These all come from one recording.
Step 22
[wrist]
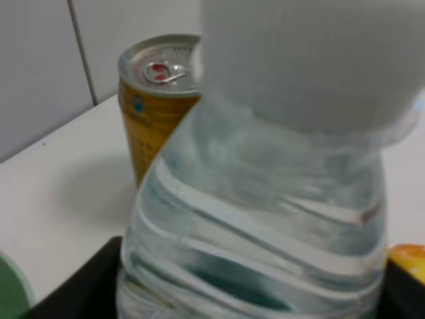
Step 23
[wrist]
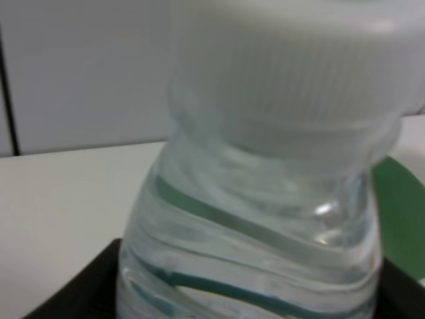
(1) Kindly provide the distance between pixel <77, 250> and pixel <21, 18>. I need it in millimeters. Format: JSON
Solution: {"estimate_mm": 139}
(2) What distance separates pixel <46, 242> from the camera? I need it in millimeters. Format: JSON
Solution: {"estimate_mm": 249}
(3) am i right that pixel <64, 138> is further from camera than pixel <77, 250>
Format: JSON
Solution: {"estimate": true}
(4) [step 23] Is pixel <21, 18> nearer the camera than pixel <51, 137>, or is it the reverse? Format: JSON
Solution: {"estimate": "pixel <21, 18>"}
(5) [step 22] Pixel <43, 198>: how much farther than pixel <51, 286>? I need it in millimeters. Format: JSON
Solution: {"estimate_mm": 49}
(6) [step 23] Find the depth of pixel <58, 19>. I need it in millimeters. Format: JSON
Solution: {"estimate_mm": 235}
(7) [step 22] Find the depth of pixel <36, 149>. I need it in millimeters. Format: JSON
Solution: {"estimate_mm": 285}
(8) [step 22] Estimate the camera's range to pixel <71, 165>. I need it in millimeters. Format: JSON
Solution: {"estimate_mm": 271}
